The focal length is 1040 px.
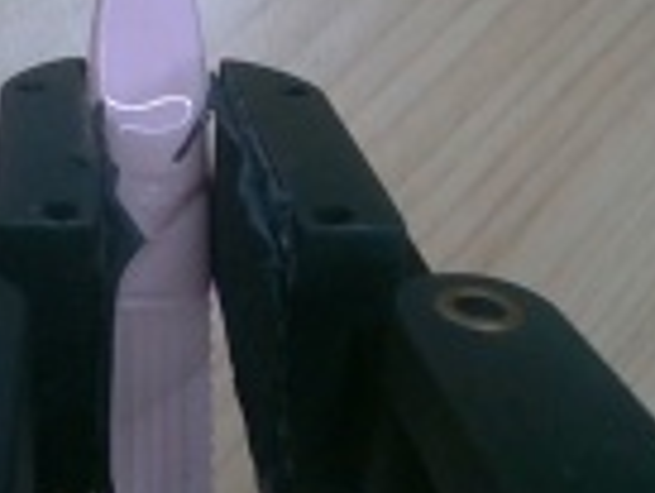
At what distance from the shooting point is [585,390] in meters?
0.074

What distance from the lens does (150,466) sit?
9.8 cm

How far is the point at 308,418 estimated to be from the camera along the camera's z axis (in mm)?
86

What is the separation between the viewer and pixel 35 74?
4.14 inches

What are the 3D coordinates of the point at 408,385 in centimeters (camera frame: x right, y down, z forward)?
(0.5, 1.0, 7.8)

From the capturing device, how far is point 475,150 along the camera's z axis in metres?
0.211

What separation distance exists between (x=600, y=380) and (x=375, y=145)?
0.431 ft

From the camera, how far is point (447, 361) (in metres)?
0.075

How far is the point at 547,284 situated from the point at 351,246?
13.0 cm

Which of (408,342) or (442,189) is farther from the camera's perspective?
(442,189)

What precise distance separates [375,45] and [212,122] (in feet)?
0.362

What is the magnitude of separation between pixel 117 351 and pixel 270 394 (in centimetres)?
1.9

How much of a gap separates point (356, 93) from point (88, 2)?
54 mm

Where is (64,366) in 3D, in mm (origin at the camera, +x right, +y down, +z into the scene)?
(-21, 10, 81)

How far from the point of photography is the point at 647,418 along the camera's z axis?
0.236 feet

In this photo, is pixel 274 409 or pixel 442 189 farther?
pixel 442 189

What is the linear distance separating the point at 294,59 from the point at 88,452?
13.1cm

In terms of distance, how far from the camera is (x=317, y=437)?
0.087 meters

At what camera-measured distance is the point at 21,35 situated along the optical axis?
18.4cm

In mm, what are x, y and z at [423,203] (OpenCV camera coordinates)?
(17, -8, 203)
